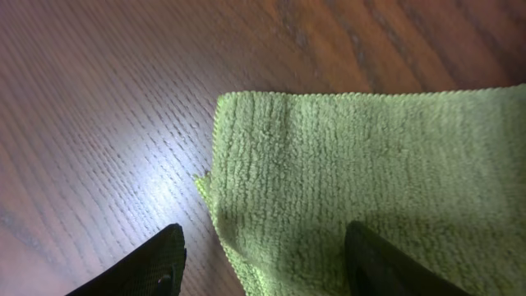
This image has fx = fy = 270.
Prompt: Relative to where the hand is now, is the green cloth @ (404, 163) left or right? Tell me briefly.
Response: Hmm, right.

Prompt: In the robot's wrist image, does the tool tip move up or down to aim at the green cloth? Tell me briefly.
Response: Direction: up.

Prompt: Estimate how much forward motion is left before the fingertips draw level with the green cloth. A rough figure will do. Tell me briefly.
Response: 31 mm from the fingertips.

